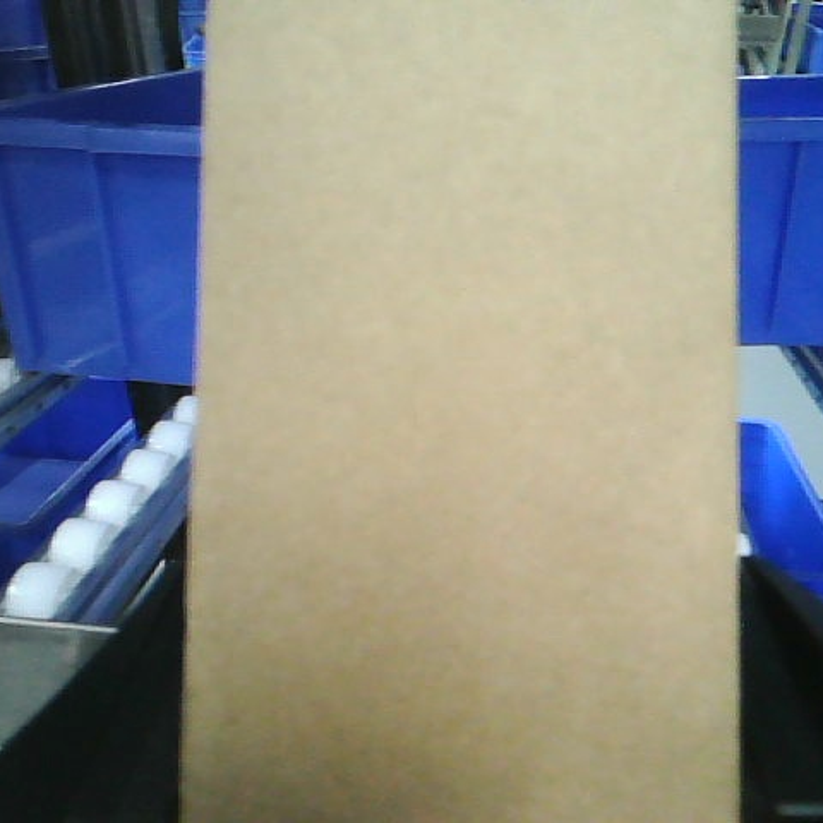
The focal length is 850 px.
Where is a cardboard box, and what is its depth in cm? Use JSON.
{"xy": [463, 412], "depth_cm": 7.7}
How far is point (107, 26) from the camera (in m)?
0.828
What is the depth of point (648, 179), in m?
0.077
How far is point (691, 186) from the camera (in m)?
0.077
